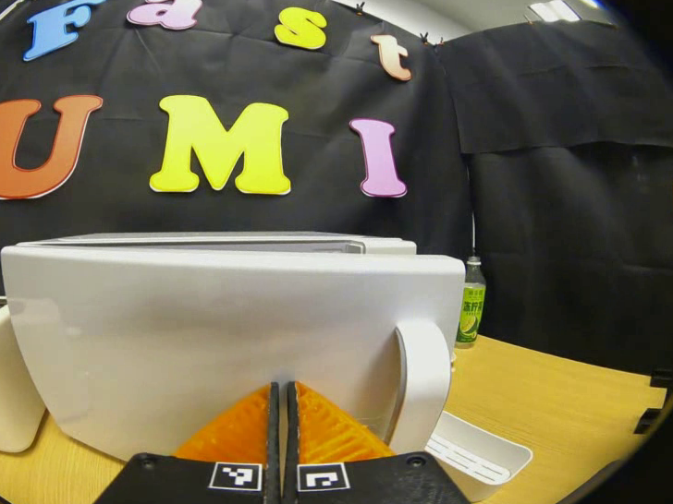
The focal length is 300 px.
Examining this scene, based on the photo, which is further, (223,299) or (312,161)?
(312,161)

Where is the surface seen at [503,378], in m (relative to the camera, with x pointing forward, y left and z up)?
(0.417, -0.304, -0.243)

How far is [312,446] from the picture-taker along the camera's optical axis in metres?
0.082

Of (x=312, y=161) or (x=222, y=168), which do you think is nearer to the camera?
(x=222, y=168)

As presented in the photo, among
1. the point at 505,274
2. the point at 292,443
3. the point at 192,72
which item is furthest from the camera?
the point at 505,274

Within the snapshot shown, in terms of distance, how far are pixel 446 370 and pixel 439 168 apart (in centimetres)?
104.5

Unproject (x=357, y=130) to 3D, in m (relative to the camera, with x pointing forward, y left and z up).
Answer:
(0.839, -0.075, 0.421)

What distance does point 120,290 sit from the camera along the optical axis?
4.41 inches

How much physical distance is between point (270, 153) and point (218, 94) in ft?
0.782

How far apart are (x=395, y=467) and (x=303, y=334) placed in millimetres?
82

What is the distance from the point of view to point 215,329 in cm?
12.3

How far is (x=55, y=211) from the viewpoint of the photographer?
0.407 metres

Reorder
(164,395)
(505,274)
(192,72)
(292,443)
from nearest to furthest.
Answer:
(292,443), (164,395), (192,72), (505,274)

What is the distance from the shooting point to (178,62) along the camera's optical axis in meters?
0.550

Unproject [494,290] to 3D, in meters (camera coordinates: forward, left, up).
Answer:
(0.991, -0.596, -0.155)

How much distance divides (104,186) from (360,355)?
0.652 m

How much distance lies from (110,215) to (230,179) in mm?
301

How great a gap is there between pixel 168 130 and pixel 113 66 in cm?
29.7

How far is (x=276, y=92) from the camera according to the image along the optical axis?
0.716m

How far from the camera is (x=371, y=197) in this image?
868mm

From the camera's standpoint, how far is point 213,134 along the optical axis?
24.66 inches

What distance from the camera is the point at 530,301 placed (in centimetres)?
86.3

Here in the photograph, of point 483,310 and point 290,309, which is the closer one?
point 290,309
